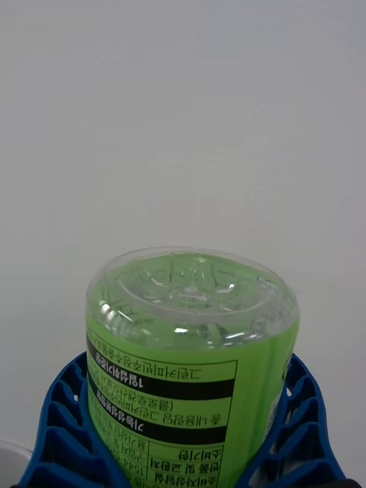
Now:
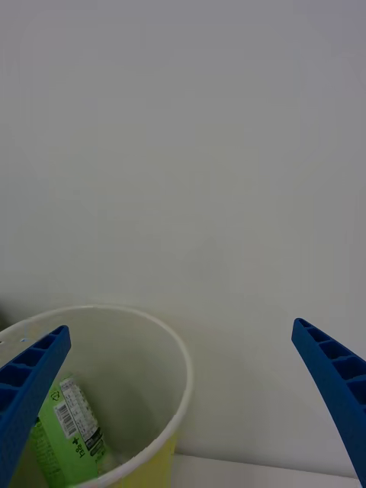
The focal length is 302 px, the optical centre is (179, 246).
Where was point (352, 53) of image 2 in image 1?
out of view
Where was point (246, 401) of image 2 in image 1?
out of view
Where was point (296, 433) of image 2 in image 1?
out of view
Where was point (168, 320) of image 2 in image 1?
out of view
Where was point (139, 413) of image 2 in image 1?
out of view
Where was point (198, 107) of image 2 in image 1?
out of view
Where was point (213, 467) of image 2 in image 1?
out of view
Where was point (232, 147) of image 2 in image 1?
out of view
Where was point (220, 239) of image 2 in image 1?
out of view
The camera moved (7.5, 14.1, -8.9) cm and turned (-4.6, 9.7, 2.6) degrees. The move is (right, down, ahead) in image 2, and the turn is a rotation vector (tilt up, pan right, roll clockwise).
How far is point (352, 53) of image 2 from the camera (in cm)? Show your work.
In image 1: out of view, so can't triangulate
Estimated depth ≈ 24.9 cm
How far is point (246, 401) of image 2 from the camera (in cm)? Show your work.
In image 1: out of view, so can't triangulate
Estimated depth ≈ 38.8 cm
